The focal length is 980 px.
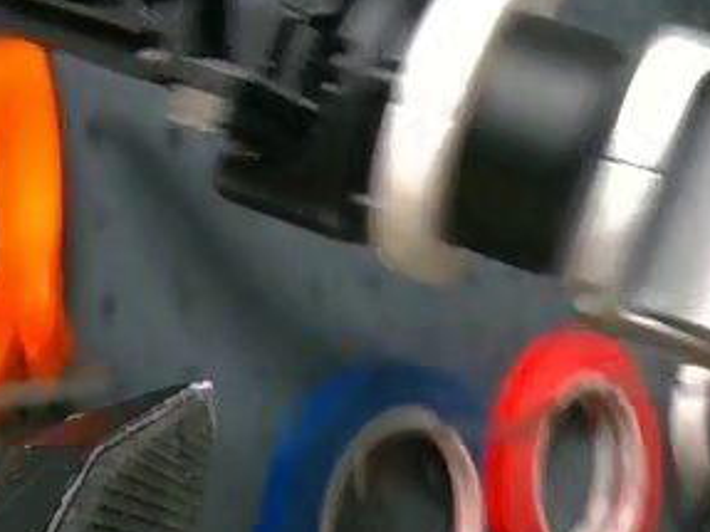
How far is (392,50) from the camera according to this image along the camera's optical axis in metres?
0.179

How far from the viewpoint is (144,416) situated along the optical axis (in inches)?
3.52

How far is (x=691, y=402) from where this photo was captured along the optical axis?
447 mm

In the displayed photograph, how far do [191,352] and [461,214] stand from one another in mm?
140

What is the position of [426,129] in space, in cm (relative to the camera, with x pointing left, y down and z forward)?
(-1.3, -2.4, 17.3)

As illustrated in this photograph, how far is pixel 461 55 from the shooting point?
0.565ft

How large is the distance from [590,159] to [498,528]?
22.0cm

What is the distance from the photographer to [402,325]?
1.167 feet

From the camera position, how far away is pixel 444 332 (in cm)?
37.0

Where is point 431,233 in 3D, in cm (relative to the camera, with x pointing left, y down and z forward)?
(-1.4, -0.6, 18.3)

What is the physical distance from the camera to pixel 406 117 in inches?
6.86

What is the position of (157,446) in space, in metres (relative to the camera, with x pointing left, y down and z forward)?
(0.018, 0.017, 0.091)

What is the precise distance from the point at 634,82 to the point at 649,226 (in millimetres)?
25

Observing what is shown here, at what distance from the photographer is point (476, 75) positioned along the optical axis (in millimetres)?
173

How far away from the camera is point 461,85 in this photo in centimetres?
17.2
